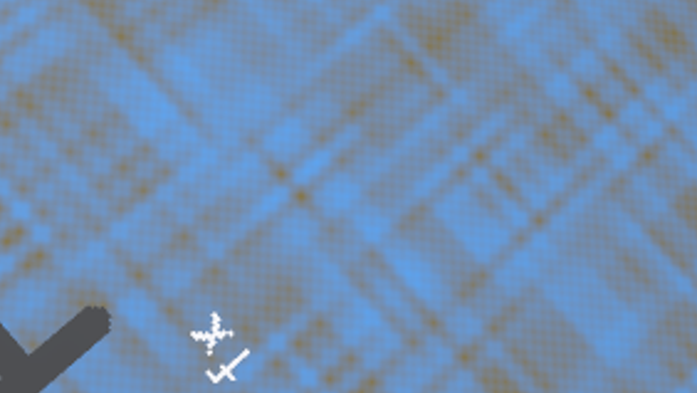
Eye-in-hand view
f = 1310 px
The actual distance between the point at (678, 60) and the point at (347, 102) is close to 0.040m.
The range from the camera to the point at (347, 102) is 0.139m.
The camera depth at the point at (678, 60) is 0.153m.
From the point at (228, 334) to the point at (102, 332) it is 0.012m.
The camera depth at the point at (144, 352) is 0.124m.
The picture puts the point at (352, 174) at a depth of 0.136m.
